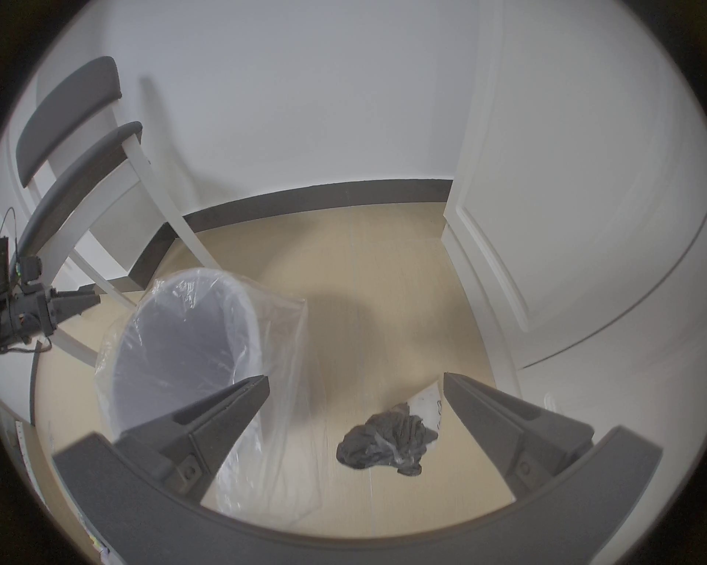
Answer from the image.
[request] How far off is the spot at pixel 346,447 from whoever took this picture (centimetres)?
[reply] The estimated depth of the spot at pixel 346,447 from the camera is 15.5 cm.
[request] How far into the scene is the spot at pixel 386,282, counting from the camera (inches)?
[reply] Seen from the camera, the spot at pixel 386,282 lies at a depth of 17.9 in.
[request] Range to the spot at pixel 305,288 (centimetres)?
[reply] Looking through the camera, the spot at pixel 305,288 is about 45.9 cm away.
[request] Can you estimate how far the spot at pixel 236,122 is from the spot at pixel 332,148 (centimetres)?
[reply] Going straight from the spot at pixel 332,148 to the spot at pixel 236,122 covers 29.2 cm.
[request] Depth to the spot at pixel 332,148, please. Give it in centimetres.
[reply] In this image, the depth of the spot at pixel 332,148 is roughly 48.7 cm.
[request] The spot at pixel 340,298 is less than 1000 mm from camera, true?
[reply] Yes.
